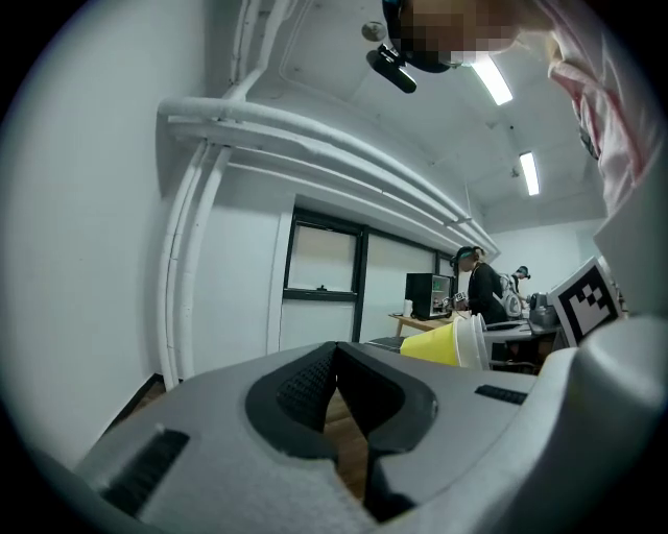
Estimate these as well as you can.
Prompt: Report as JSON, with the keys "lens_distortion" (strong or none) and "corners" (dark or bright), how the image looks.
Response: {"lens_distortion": "strong", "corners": "dark"}

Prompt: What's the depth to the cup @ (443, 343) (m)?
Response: 0.13

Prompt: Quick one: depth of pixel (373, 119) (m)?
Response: 1.65

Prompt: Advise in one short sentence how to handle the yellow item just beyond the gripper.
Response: Grip it gently around its sides so that it doesn't get crushed.

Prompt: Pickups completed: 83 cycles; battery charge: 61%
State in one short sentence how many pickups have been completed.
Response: 83 pickup cycles have been completed.

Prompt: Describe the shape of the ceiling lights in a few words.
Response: Long, narrow rectangles

